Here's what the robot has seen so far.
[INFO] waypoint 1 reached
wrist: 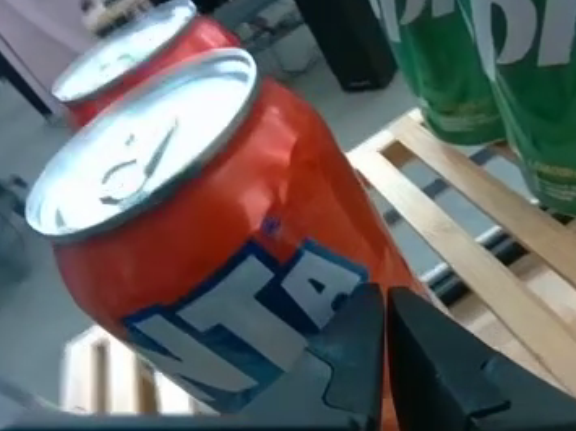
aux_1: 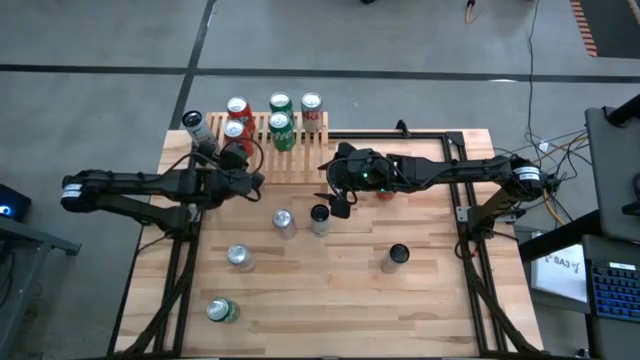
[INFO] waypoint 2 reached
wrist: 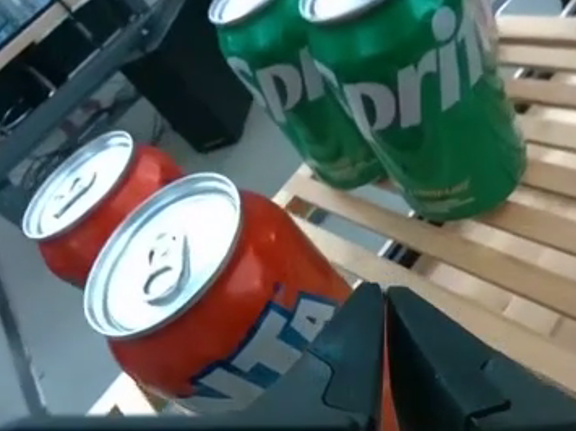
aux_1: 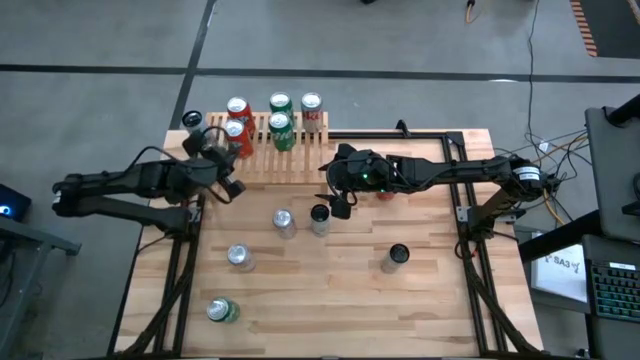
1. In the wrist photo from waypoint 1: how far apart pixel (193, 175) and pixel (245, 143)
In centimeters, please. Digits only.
1.2
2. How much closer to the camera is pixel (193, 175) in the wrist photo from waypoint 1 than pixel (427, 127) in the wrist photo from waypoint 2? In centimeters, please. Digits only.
10.0
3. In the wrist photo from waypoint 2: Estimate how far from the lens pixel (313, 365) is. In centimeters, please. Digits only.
7.0
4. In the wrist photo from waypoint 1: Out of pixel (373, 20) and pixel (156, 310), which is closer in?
pixel (156, 310)
